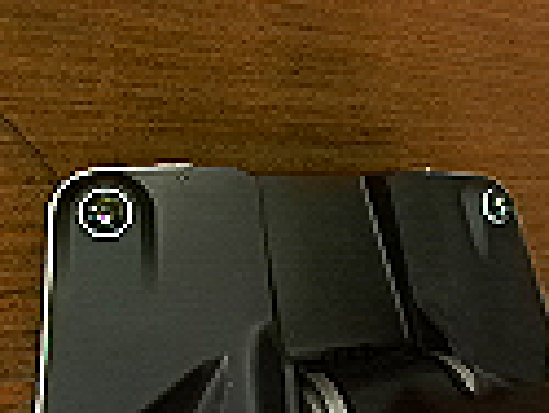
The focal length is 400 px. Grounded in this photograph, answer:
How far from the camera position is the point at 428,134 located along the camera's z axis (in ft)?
3.05

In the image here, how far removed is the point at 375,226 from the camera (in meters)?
0.57

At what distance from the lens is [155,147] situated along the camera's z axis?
0.74 metres

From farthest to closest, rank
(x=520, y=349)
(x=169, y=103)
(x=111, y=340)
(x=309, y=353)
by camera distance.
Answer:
(x=169, y=103)
(x=520, y=349)
(x=309, y=353)
(x=111, y=340)

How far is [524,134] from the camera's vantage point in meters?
0.94

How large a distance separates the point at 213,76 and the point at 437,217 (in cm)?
52.4

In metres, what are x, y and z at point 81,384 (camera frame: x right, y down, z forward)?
(-0.186, 0.172, 0.390)

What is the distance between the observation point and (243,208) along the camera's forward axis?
0.48 m

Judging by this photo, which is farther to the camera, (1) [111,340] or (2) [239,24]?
(2) [239,24]

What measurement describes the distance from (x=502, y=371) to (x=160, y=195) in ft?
1.65

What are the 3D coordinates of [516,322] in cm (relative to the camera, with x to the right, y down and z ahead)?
(34.5, 16.7, 56.0)

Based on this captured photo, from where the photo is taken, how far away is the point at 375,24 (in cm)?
91.6

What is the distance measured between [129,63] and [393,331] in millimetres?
683

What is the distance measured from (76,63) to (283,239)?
1.809 feet

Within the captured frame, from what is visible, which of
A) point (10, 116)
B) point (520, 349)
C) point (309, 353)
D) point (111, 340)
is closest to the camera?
point (111, 340)

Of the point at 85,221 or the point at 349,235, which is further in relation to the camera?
the point at 349,235

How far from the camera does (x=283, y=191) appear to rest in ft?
1.84

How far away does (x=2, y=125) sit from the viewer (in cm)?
67.3

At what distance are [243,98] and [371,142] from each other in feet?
0.98

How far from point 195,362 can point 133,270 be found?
4.59 inches

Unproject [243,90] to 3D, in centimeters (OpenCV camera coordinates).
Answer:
(-6.4, -24.4, 83.5)

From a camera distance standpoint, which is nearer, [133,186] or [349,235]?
[133,186]

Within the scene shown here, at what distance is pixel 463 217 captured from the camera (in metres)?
0.58
